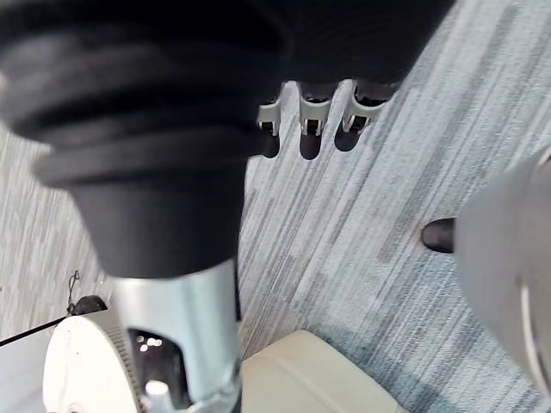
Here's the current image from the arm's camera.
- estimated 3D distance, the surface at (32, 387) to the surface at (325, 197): 151.5 cm
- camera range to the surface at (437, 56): 54.3 cm
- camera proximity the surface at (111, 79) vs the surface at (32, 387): The surface at (111, 79)
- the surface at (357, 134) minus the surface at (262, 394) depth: -24.8 cm
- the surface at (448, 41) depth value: 53.4 cm
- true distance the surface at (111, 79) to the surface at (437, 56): 70.9 cm
